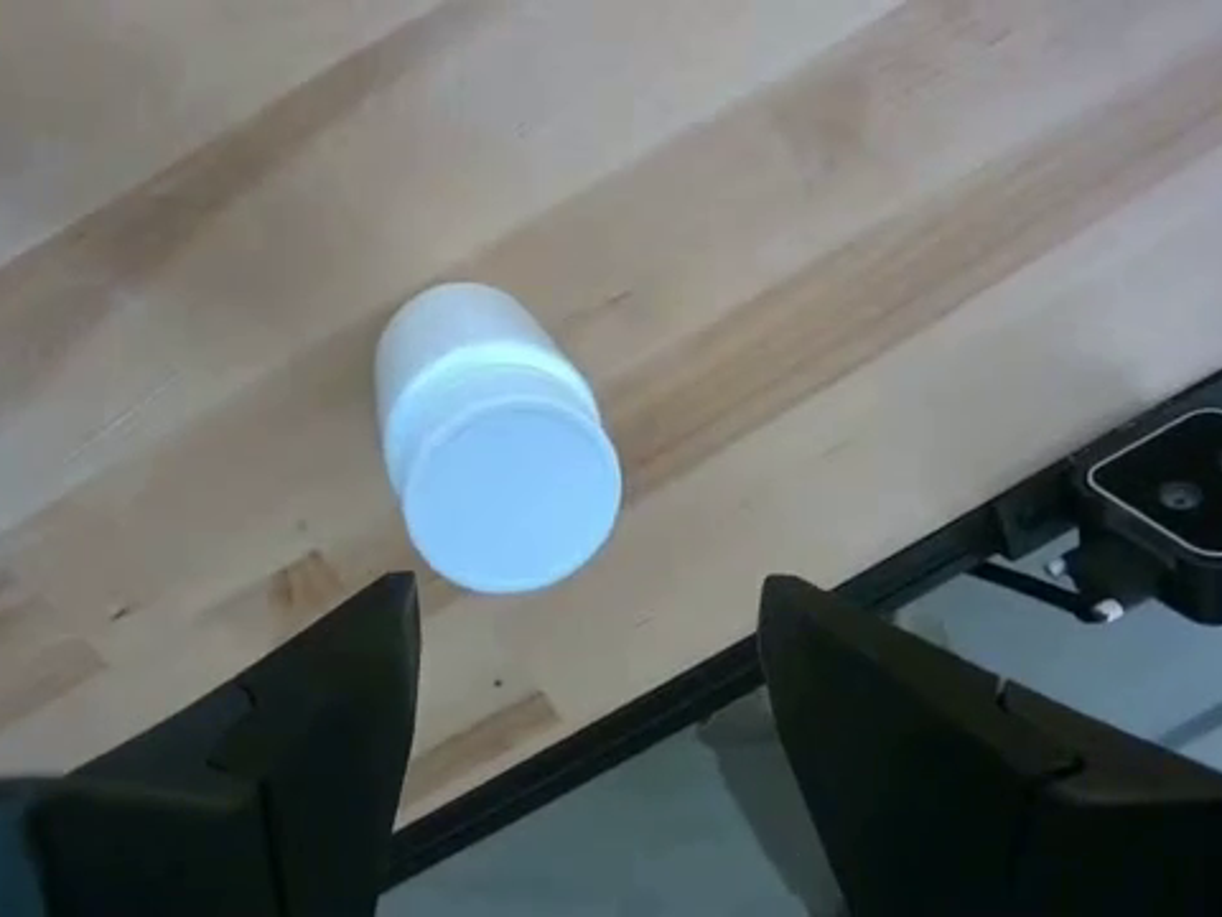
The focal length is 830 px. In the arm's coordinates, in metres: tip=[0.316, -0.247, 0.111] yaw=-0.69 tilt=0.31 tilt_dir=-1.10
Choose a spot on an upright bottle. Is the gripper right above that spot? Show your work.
Upright bottle: at (492, 457)
Spot straight below the gripper: (530, 503)
Offset right in the picture ~ -0.005 m
Offset up in the picture ~ 0.010 m
Picture right, in the arm's axes = (cos(yaw), sin(yaw)) = (cos(-0.69), sin(-0.69)) = (0.771, -0.637)
Picture up, in the arm's axes = (-sin(yaw), cos(yaw)) = (0.637, 0.771)
Move = offset right * picture right + offset up * picture up = -0.005 * (0.771, -0.637) + 0.010 * (0.637, 0.771) = (0.003, 0.011) m
New position = tip + move = (0.316, -0.247) + (0.003, 0.011) = (0.319, -0.236) m
Distance to move = sqrt(0.003**2 + 0.011**2) = 0.011 m
Lined up (within 0.02 m)? 0.011 < 0.02, so yes
